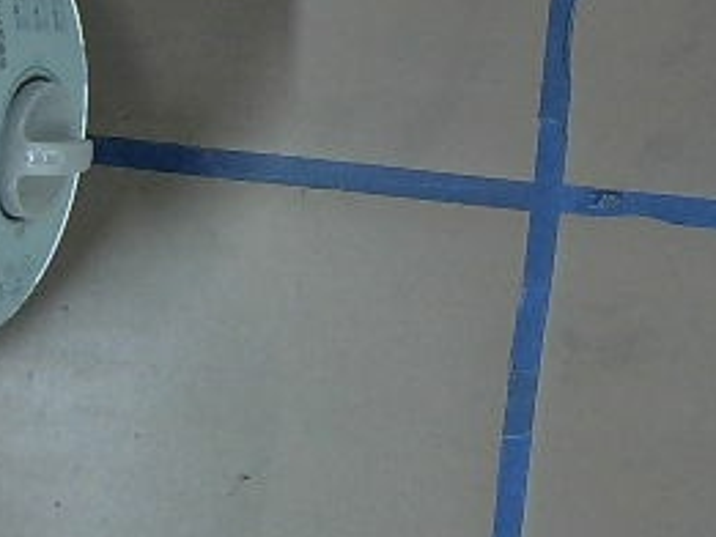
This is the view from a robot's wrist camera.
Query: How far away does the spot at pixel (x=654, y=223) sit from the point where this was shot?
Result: Approximately 423 mm
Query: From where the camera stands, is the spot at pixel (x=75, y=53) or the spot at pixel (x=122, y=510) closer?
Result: The spot at pixel (x=75, y=53)
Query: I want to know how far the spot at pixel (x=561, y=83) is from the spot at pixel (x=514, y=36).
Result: Approximately 22 mm
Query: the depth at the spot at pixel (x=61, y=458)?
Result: Approximately 462 mm
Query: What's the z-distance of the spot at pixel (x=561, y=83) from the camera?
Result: Approximately 418 mm
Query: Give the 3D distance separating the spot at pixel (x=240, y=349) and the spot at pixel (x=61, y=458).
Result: Approximately 74 mm
